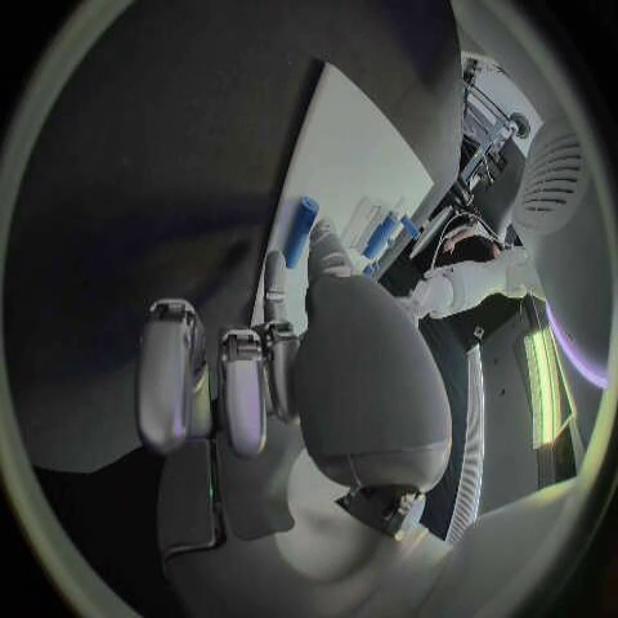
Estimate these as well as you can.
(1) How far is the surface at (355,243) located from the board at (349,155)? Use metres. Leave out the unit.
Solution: 0.109
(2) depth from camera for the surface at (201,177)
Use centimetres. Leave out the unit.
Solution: 6.6
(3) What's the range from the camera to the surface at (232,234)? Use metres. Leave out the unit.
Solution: 0.104
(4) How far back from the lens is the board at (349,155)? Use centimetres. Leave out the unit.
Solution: 11.2
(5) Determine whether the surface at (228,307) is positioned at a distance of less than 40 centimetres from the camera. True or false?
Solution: true
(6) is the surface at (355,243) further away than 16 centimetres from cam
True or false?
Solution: true
